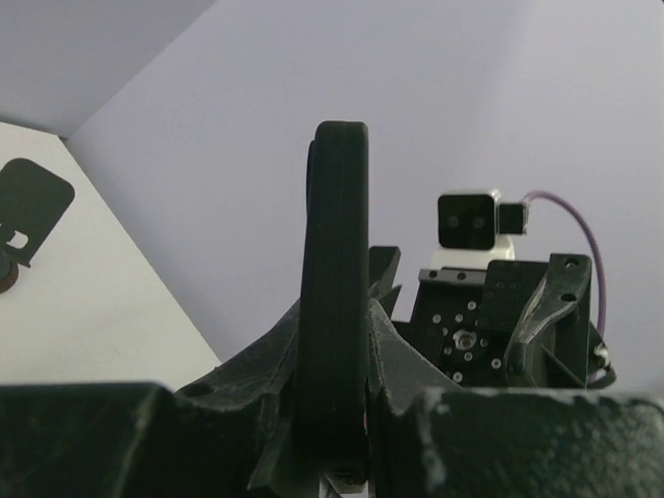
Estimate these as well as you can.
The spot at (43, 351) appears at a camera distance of 50.3 centimetres.
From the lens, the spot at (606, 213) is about 70.2 centimetres away.
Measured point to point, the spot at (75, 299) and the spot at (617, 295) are 80.3 centimetres apart.
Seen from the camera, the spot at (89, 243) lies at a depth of 68.9 centimetres.
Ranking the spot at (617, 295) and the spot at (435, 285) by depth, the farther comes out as the spot at (617, 295).
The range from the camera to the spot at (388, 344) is 9.9 centimetres.
